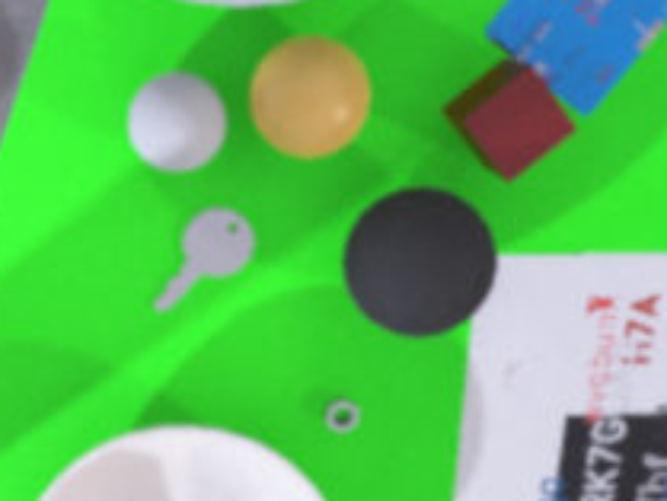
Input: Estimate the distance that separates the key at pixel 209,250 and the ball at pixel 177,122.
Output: approx 6.6 cm
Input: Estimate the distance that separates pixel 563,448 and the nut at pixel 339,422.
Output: approx 10.1 cm
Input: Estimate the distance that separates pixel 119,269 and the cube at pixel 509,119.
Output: approx 15.8 cm
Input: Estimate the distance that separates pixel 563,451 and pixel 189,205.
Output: approx 19.9 cm
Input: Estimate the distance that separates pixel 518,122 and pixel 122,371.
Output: approx 18.3 cm
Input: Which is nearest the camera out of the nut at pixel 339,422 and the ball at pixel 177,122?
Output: The ball, it seems.
